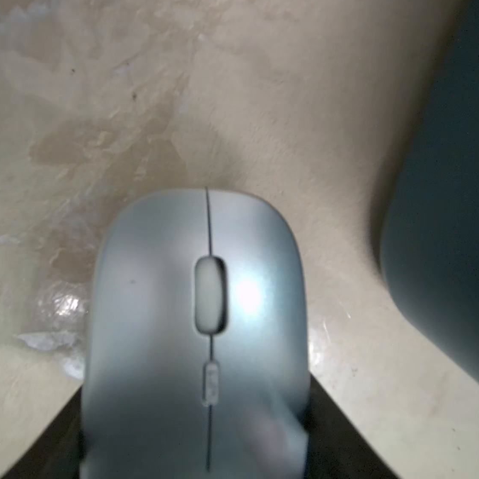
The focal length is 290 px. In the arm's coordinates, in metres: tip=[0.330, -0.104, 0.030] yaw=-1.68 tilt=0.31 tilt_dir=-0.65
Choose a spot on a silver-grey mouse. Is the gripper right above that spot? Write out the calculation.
Silver-grey mouse: at (160, 321)
Going straight down, the gripper lands at: (197, 350)
Error right in the image ~ -0.013 m
Error up in the image ~ 0.033 m
Image right, in the arm's axes = (cos(yaw), sin(yaw)) = (cos(-1.68), sin(-1.68)) = (-0.109, -0.994)
Image up, in the arm's axes = (-sin(yaw), cos(yaw)) = (0.994, -0.109)
Move = error right * image right + error up * image up = -0.013 * (-0.109, -0.994) + 0.033 * (0.994, -0.109) = (0.034, 0.009) m
Goal = tip + move = (0.330, -0.104) + (0.034, 0.009) = (0.364, -0.095) m
Distance to move = sqrt(0.034**2 + 0.009**2) = 0.035 m
Lined up (within 0.02 m)? 0.035 >= 0.02, so no
